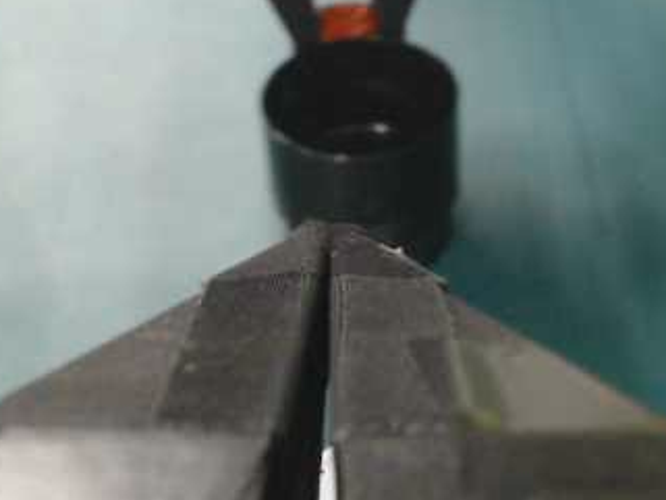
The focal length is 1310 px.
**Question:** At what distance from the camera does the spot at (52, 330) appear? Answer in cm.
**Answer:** 49.2 centimeters

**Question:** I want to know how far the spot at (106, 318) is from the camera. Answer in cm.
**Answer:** 49.5 centimeters

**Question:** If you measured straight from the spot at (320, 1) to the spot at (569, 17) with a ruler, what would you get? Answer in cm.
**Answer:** 12.0 centimeters

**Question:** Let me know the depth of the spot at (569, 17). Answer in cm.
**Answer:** 59.7 centimeters

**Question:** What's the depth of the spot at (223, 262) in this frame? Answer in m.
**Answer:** 0.508 meters

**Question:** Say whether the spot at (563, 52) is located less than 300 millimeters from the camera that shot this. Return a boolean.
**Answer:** false

